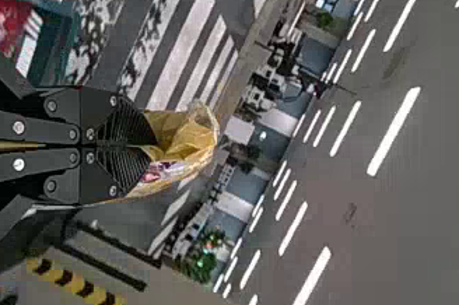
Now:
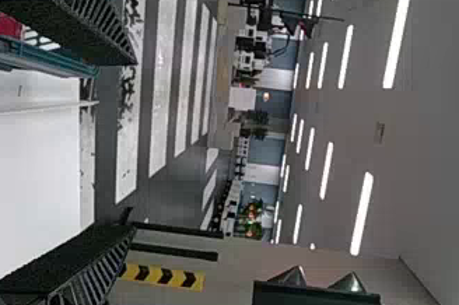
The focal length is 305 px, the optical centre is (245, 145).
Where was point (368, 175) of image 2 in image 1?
[327, 250]
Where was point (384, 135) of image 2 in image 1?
[353, 217]
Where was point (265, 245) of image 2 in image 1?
[200, 290]
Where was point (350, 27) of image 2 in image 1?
[358, 103]
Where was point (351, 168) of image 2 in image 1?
[316, 236]
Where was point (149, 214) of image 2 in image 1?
[101, 216]
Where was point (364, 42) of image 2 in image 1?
[365, 122]
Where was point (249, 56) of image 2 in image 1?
[259, 94]
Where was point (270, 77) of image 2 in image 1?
[274, 118]
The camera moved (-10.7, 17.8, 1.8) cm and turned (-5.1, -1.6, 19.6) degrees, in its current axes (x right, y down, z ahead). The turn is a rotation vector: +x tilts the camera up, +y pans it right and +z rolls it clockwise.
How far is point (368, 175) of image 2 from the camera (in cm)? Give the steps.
Match in image 1: (327, 250)
Lens distortion: small
Without the rotation = (327, 250) rotated by (5.1, 1.6, -19.6) degrees = (360, 188)
Shift in y = 188 − 175 = 13 px
Pixels from centre = 188 − 145 = 43 px
Depth = (focal length × move down − pixels from centre × move ahead) ÷ shift = (305 × 17.8 − 43 × 1.8) ÷ 13 = (5429 − 77.4) ÷ 13 = 5351.6 ÷ 13 = 411.7 cm
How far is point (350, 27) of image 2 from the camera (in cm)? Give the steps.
Match in image 1: (358, 103)
Lens distortion: small
Without the rotation = (358, 103) rotated by (5.1, 1.6, -19.6) degrees = (344, 36)
Shift in y = 36 − 27 = 9 px, too small to triangulate
Depth ≈ 605.2 cm
